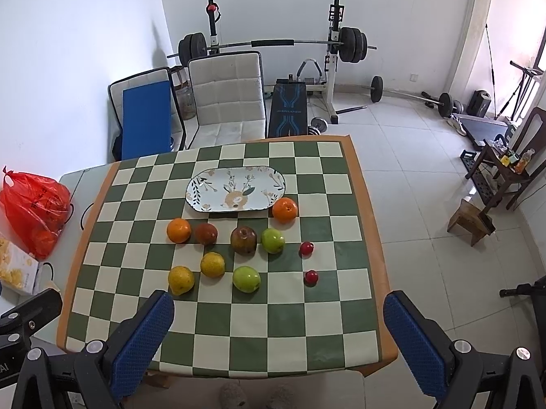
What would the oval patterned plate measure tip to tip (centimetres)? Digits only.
28.1
